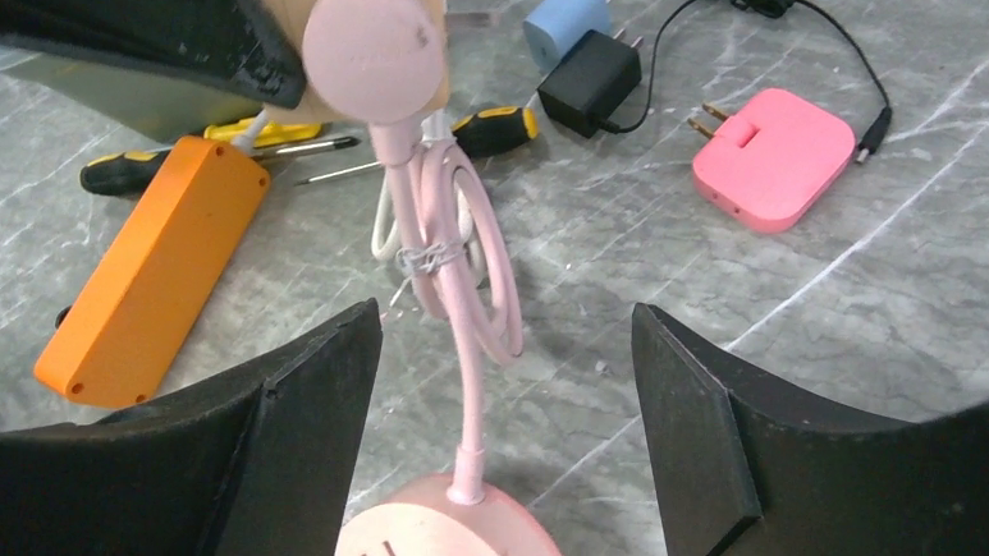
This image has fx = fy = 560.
Prompt: Would rotating the camera to the left push the pink adapter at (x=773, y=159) further from the centre of view?
Response: yes

Prompt: If I crop a thin strip at a time from the right side, which of the plug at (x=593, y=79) or the pink adapter stays in the picture longer?
Response: the plug

